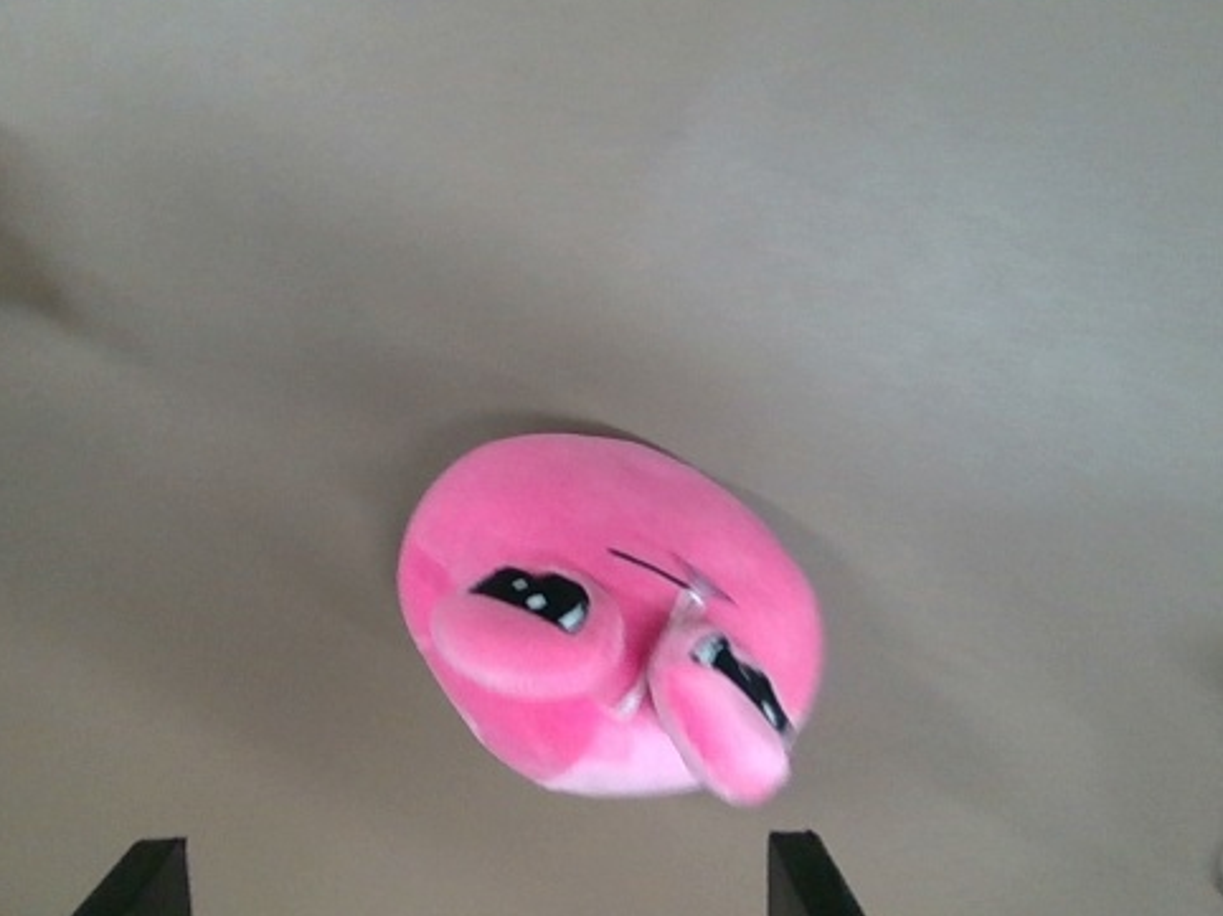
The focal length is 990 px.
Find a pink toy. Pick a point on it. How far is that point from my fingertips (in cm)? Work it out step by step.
Where the fingertips would meet: at (479, 851), depth: about 16.4 cm
Pink toy: at (615, 622), depth: about 32.7 cm
Forward = object depth - fingertip depth = 32.7 - 16.4 = 16.3 cm
Right of the fingertips: about 3.4 cm
Down from the fingertips: about -1.7 cm
Distance = sqrt(forward^2 + right^2 + down^2) = sqrt(16.3^2 + 3.4^2 + (-1.7)^2) = 16.7 cm
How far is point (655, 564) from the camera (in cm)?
36.4
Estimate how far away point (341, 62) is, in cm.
47.5
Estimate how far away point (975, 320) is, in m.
0.440
